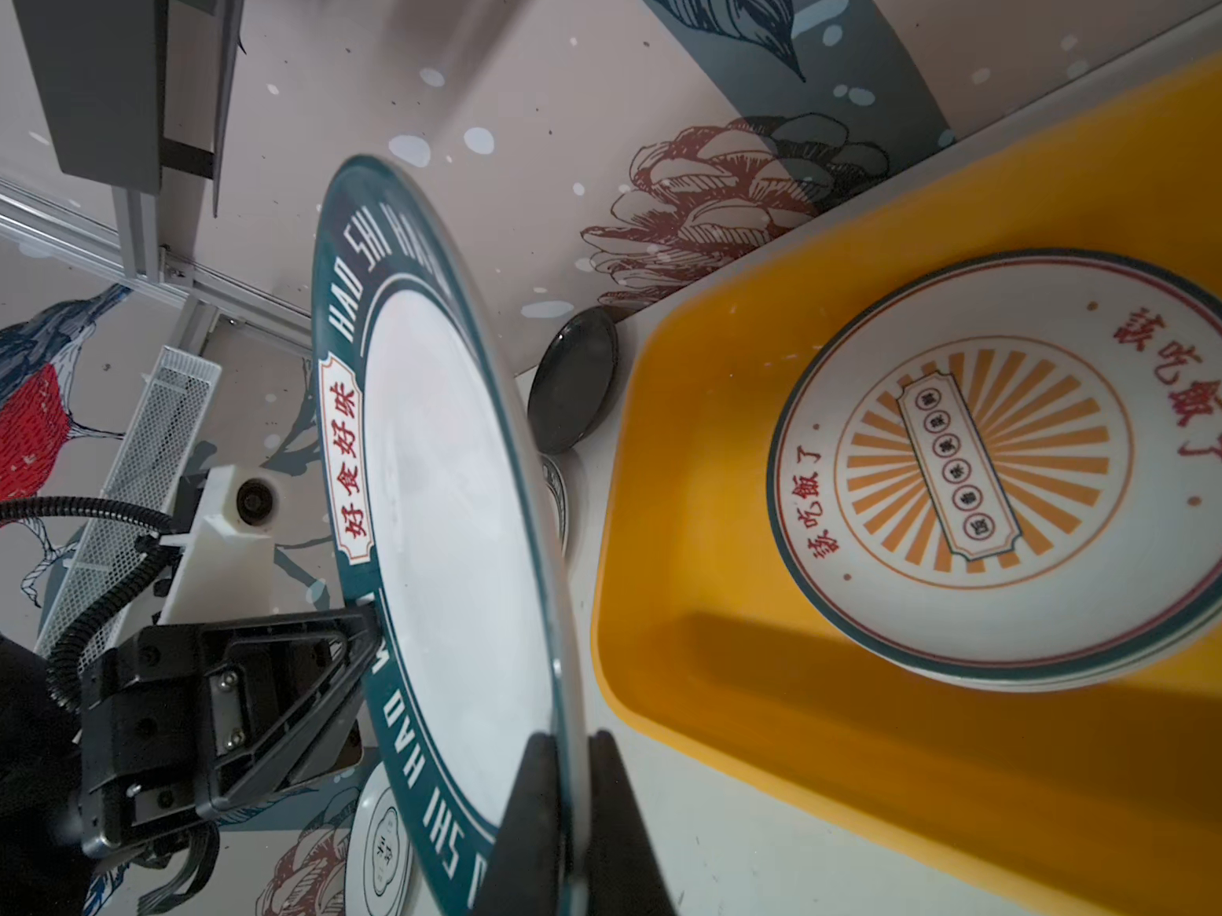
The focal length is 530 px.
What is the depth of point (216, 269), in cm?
61.7
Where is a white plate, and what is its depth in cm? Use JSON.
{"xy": [377, 880], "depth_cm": 58.6}
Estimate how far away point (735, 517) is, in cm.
35.5
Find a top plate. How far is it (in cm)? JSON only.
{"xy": [1032, 464], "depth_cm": 22.1}
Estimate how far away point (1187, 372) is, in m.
0.19
